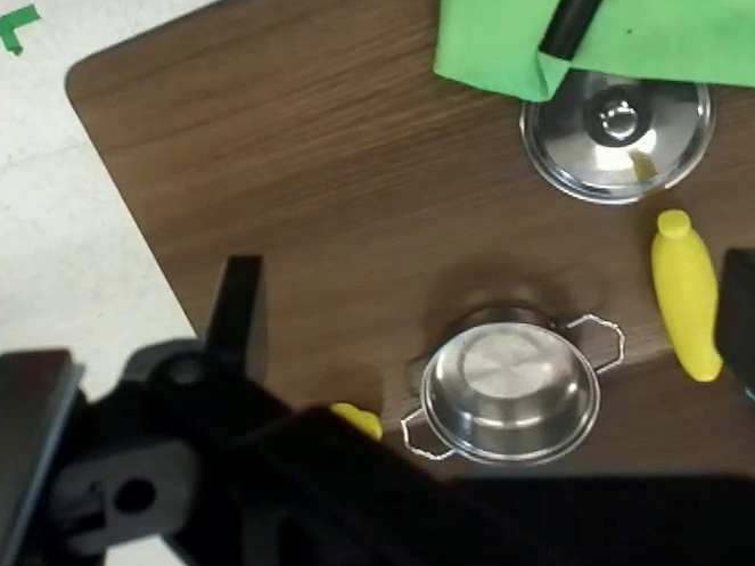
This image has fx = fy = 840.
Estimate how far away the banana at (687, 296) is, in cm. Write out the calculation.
Real span ≈ 9.9 cm
Opposite edges: (669, 210), (706, 381)
Span in pixels = √((706 - 669)² + (381 - 210)²) = 175 px
Depth = focal length × real span / span in pixels = 840 × 9.9 / 175 = 47.5 cm
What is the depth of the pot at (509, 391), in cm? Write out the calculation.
Real span ≈ 10.4 cm
Opposite edges: (420, 379), (599, 392)
Span in pixels = √((599 - 420)² + (392 - 379)²) = 179 px
Depth = focal length × real span / span in pixels = 840 × 10.4 / 179 = 48.8 cm
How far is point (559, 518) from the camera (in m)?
0.087
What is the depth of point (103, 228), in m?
1.366
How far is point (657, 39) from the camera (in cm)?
41.3
